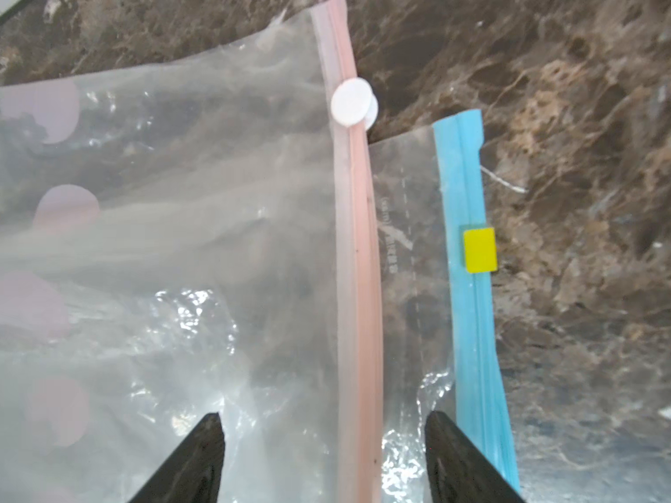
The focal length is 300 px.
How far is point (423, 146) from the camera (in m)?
0.12
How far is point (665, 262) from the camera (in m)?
0.09
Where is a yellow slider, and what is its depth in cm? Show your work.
Position in the image: (480, 251)
Endpoints: (478, 229), (482, 272)
Size in the image = √((482 − 478)² + (272 − 229)²) = 43 px
True size ≈ 1.5 cm
Distance = focal length × true size ÷ size in the image = 300 × 1.5 ÷ 43 = 10.5 cm
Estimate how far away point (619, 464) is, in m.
0.10
